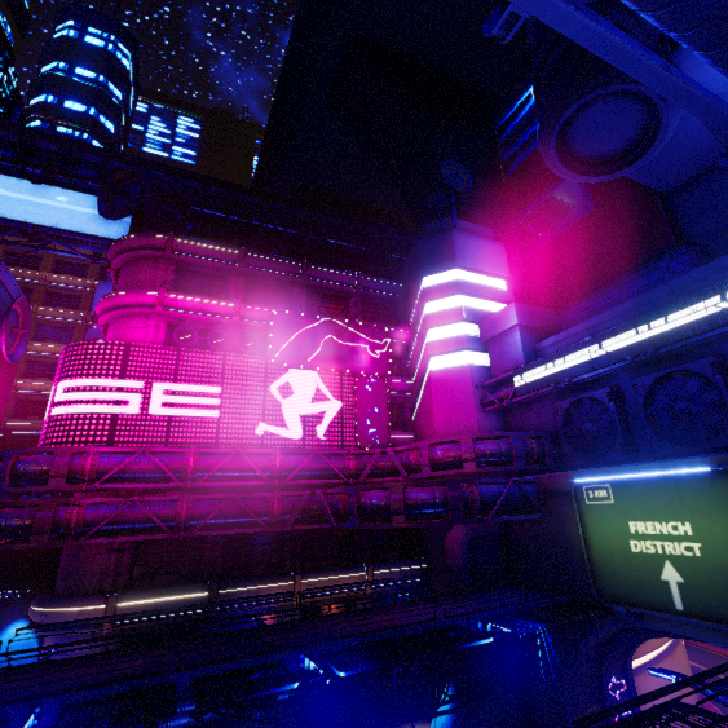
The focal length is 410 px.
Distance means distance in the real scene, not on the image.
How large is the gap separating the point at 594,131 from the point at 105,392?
98.7ft

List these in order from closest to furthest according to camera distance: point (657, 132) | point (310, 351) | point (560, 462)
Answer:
1. point (657, 132)
2. point (560, 462)
3. point (310, 351)

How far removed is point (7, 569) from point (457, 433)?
35.2 m

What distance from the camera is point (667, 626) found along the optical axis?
17248 millimetres

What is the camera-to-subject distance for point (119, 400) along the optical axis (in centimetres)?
2571

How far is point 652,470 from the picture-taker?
1791cm

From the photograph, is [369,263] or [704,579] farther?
[369,263]

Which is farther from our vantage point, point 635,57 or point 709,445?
point 709,445

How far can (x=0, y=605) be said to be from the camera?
32.2 meters

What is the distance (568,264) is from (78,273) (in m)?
59.3

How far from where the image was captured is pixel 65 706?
1284 centimetres

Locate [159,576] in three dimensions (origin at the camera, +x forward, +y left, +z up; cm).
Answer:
(2545, 1195, -1239)

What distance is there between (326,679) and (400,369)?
2594 centimetres

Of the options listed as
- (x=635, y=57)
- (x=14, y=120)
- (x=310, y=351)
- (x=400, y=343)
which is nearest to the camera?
(x=635, y=57)

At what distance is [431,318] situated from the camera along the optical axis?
34483 mm

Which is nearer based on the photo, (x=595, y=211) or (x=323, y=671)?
(x=323, y=671)

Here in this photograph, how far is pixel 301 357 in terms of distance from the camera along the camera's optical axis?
102 ft

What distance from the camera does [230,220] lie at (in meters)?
41.6

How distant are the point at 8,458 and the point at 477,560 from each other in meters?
26.6

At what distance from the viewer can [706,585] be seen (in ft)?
51.0

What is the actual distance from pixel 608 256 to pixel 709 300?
15233 millimetres

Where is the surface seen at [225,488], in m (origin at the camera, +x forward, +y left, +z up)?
(27.85, 8.98, -8.03)

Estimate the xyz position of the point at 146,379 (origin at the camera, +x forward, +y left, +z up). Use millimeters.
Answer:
(26630, 13542, -895)
